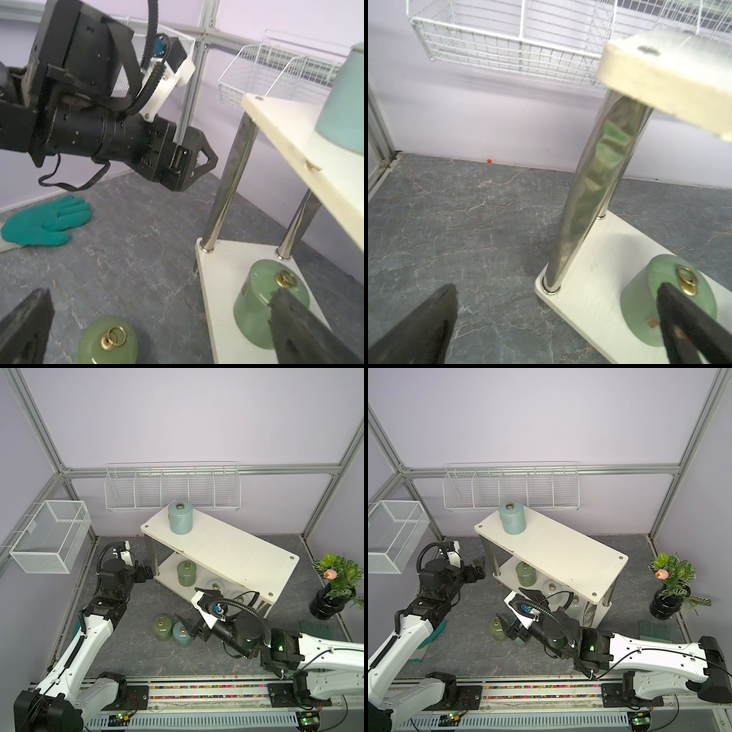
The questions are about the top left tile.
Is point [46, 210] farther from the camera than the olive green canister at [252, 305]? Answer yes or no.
yes
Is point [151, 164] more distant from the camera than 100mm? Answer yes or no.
yes
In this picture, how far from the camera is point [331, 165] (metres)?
approximately 0.23m
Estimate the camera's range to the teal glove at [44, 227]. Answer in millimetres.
approximately 517mm
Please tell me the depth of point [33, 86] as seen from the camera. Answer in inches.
approximately 7in
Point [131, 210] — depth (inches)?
approximately 25in
